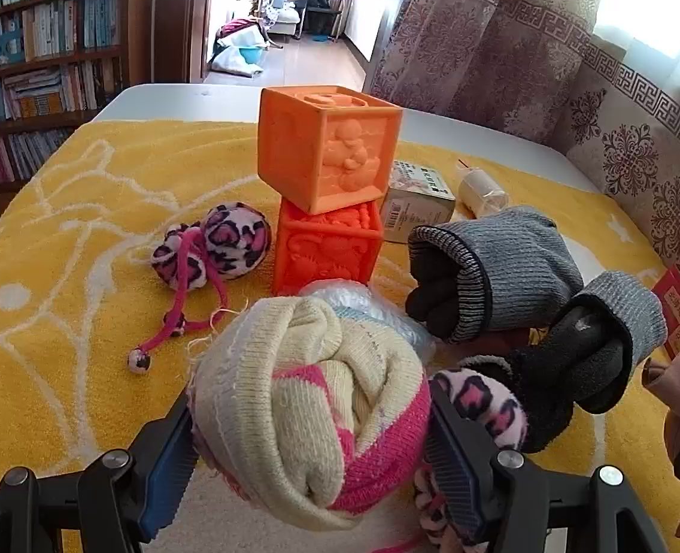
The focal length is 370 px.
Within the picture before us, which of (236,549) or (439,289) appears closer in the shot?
(236,549)

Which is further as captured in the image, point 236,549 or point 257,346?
point 236,549

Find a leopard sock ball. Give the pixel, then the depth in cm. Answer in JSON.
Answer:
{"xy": [218, 248], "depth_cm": 17.8}

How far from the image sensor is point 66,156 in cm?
26.0

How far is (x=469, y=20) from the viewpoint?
44.4cm

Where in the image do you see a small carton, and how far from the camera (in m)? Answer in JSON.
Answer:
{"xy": [419, 203], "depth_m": 0.242}

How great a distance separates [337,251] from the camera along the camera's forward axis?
187 mm

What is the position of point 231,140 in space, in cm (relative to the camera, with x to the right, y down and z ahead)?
(-9.9, -12.8, 31.7)

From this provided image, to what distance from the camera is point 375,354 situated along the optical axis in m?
0.096

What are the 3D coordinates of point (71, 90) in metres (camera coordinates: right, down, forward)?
(-0.952, -0.693, 0.941)

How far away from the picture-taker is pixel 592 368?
12.8 centimetres

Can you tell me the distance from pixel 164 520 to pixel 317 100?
0.575 feet

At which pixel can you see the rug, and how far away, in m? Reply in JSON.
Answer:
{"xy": [39, 347], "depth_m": 0.140}

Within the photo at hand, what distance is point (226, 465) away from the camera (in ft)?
0.253

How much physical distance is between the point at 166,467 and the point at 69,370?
0.368 feet

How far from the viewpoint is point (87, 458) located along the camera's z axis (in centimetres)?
11.5

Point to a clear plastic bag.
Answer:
[356,296]

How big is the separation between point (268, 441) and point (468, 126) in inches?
23.34

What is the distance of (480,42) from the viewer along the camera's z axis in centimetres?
51.1

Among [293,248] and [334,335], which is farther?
[293,248]

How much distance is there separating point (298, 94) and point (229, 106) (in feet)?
0.923
